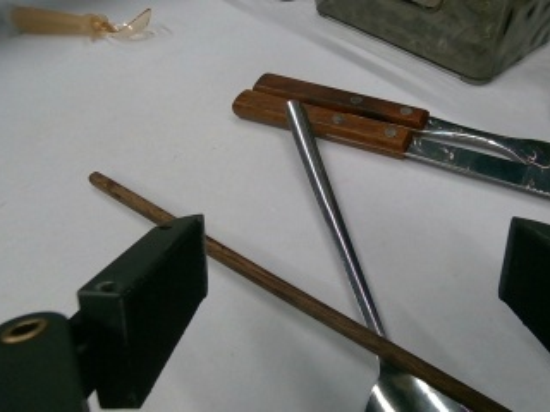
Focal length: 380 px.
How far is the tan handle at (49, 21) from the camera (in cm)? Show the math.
Physical span ~ 8.0 cm
Endpoints: (10, 19), (108, 24)
Apparent span = sqrt((108 - 10)**2 + (24 - 19)**2) = 98 px
Distance from the camera = focal length * physical span / apparent span = 380 * 8.0 / 98 = 31.0 cm
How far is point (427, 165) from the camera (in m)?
0.173
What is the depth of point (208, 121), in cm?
21.2
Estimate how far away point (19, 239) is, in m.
0.169
